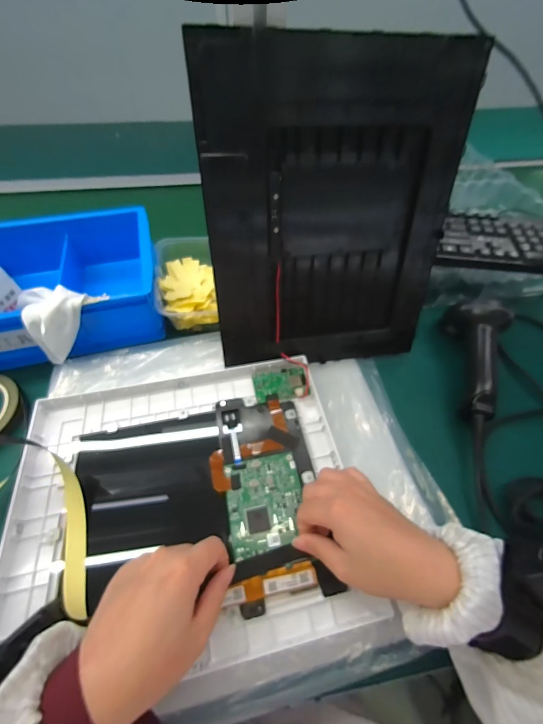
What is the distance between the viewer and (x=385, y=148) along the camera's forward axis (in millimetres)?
274

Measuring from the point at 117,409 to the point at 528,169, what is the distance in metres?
0.798

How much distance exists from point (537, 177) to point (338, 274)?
514 mm

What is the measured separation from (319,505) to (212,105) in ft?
1.034

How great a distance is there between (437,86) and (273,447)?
0.350 m

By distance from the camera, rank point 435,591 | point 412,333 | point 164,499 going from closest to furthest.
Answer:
point 435,591 < point 412,333 < point 164,499

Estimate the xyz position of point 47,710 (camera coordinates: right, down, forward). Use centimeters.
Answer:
(-11.5, 17.8, 15.6)

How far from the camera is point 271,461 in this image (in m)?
0.304

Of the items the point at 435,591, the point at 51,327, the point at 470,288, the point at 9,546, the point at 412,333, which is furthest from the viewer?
the point at 470,288

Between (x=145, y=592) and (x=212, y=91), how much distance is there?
346mm

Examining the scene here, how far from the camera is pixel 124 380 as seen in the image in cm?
36.4

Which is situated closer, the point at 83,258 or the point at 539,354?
the point at 539,354

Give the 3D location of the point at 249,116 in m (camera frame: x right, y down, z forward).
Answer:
(-0.017, -0.190, 0.236)

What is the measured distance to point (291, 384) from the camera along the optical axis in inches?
14.30

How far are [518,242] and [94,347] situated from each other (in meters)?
0.586

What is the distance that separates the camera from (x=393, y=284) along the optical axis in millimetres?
347

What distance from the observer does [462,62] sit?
0.245m

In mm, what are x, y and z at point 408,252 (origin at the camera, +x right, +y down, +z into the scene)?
(147, -117, 327)

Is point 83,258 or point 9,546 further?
point 83,258

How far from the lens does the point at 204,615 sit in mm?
201

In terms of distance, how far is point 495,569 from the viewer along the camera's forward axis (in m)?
0.185

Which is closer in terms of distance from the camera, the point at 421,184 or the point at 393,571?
the point at 393,571

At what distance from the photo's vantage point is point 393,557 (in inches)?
8.12
